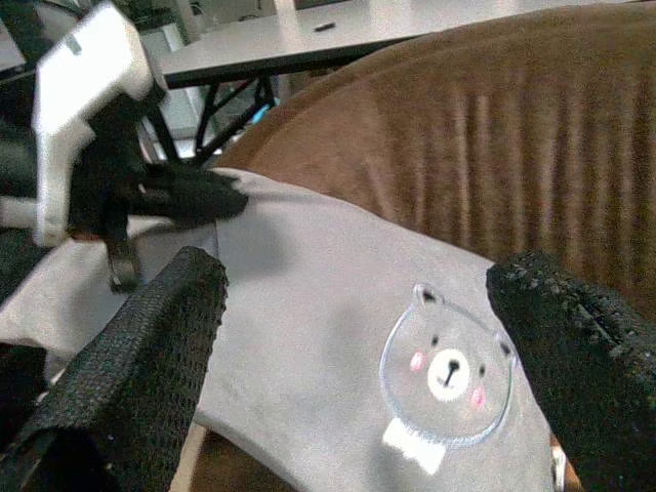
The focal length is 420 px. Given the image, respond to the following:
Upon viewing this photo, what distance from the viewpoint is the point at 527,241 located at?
53.3 centimetres

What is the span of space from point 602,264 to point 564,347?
0.525 meters

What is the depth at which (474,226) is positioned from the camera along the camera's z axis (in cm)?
55.0

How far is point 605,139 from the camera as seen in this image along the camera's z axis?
474 mm

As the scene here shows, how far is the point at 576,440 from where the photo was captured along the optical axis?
0.242 ft

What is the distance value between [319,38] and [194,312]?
31.73 inches

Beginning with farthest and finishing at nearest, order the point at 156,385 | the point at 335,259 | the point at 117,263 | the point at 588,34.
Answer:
1. the point at 588,34
2. the point at 335,259
3. the point at 117,263
4. the point at 156,385

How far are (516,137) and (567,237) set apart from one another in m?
0.138

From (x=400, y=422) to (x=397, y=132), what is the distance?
0.414 meters

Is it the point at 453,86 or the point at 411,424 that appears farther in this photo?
the point at 453,86

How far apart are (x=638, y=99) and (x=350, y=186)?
0.336 metres

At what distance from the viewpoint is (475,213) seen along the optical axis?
544 millimetres

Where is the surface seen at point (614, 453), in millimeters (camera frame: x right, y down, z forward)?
(46, 33, 65)

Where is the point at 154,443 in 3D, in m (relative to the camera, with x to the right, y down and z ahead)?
(-0.026, 0.031, 0.065)

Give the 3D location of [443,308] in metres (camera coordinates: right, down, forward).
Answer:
(0.075, 0.040, 0.261)

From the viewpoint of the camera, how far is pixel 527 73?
0.503 meters

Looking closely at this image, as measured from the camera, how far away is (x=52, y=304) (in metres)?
0.243

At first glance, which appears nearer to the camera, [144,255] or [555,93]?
[144,255]

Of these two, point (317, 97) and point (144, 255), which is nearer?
point (144, 255)

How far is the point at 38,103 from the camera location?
17.9cm

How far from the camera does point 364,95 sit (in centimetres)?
55.8

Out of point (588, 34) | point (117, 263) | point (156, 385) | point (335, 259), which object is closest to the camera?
point (156, 385)

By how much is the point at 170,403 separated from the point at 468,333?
0.213 m
